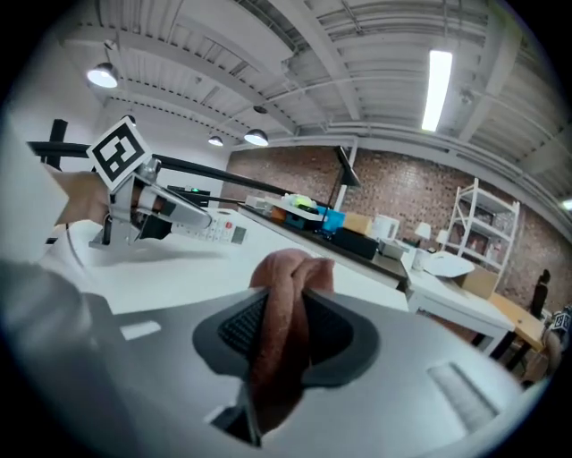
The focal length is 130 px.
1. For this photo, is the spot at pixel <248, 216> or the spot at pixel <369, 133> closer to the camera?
The spot at pixel <248, 216>.
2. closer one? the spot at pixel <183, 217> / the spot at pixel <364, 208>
The spot at pixel <183, 217>.
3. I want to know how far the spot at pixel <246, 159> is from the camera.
16.6ft.
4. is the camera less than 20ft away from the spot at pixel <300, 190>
Yes.
